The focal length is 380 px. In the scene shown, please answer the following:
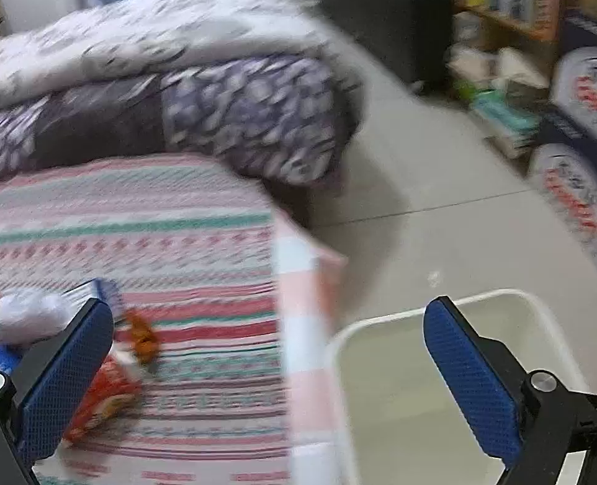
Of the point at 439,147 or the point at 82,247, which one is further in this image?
the point at 439,147

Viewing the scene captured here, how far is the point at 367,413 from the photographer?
1.489 feet

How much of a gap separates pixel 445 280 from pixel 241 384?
517mm

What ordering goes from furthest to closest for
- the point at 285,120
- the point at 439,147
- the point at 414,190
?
the point at 439,147
the point at 414,190
the point at 285,120

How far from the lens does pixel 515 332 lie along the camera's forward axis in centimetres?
35.9

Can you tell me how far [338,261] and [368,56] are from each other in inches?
58.35

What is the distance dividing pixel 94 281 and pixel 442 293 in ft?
1.91

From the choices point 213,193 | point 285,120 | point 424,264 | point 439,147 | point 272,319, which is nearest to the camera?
point 272,319

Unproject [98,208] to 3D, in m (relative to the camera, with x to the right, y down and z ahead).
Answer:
(-0.274, -0.042, 0.473)

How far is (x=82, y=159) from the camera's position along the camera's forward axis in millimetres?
574

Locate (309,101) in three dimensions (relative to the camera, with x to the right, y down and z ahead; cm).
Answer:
(1.9, -22.6, 58.9)

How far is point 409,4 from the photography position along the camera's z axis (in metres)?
1.01

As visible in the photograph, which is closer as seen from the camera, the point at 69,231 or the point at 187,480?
the point at 187,480

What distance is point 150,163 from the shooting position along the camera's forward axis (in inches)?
22.06

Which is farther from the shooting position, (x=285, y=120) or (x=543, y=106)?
(x=543, y=106)

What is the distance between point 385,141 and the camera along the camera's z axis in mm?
1066

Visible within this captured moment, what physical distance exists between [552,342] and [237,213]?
38.6 centimetres

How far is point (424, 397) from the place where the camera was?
456 millimetres

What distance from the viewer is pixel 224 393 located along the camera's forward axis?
0.30m

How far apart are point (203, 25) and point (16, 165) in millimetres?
464

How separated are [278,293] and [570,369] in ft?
0.98

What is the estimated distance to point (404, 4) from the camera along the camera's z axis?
41.28 inches

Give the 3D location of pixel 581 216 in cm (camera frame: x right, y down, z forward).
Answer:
(64.2, -3.6, 69.1)
